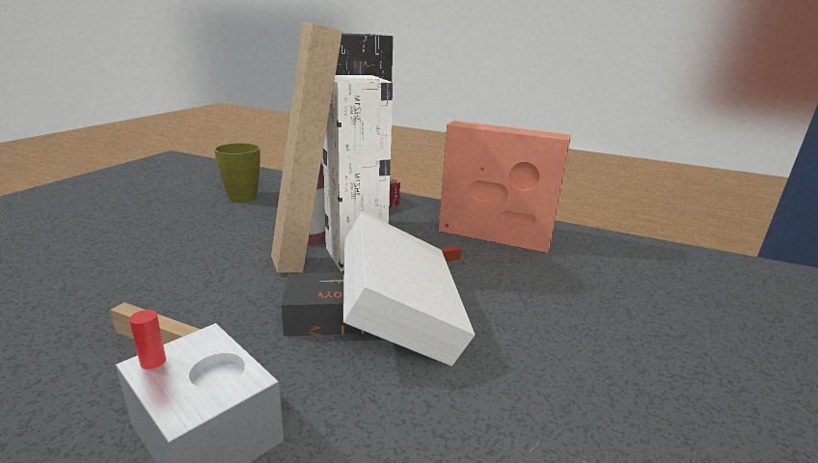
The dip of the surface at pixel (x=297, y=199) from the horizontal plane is 90 degrees.
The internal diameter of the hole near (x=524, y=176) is 4 centimeters.
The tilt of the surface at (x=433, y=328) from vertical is 0 degrees.
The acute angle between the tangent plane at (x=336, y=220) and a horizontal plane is 90 degrees.
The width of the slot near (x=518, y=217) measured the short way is 1 centimeter.
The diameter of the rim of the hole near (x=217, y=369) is 3 centimeters.
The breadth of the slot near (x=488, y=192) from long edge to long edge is 3 centimeters.
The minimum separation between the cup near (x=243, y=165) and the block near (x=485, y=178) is 28 centimeters.
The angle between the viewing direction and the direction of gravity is 66 degrees.
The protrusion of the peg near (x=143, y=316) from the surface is 4 centimeters.
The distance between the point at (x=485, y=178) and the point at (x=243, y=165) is 35 centimeters.
